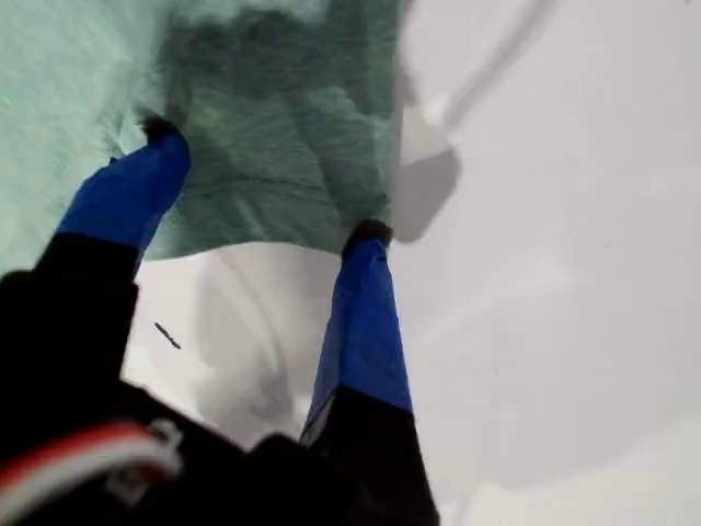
Input: Distance of the point at x=490, y=267 from camera < 0.097 metres? Answer yes or no.
Output: No
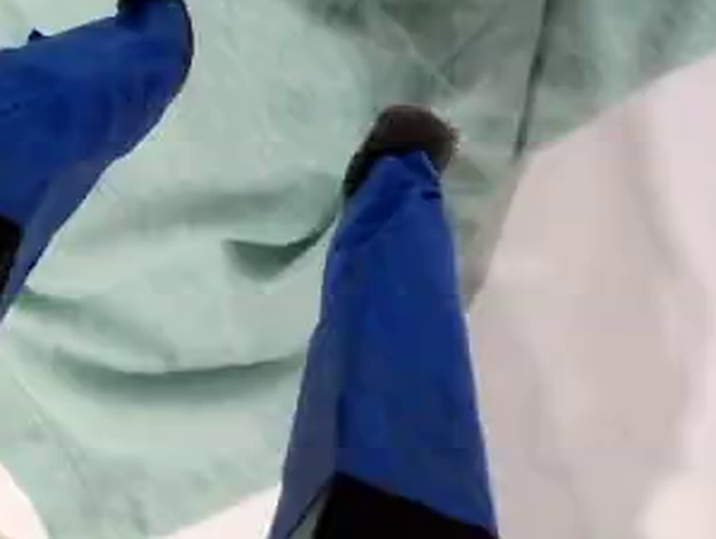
Input: Distance of the point at x=25, y=331 from camera < 0.25 metres? Answer yes or no.
Output: No
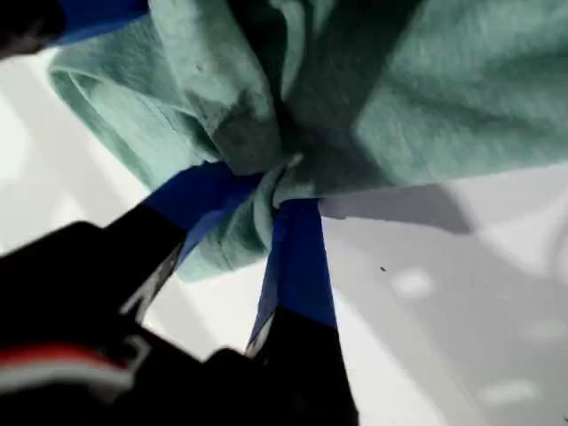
Input: Distance of the point at x=71, y=122 from camera < 0.085 metres? Answer yes or no.
Output: No
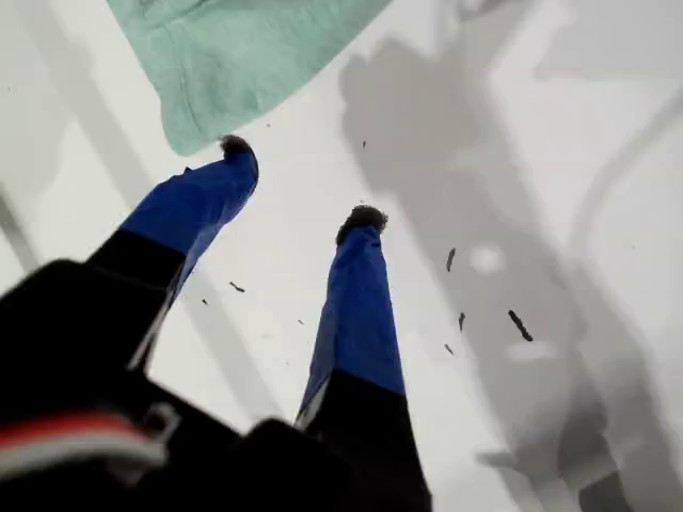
Input: Distance of the point at x=414, y=138 from camera < 0.2 metres? Answer yes or no.
Output: No
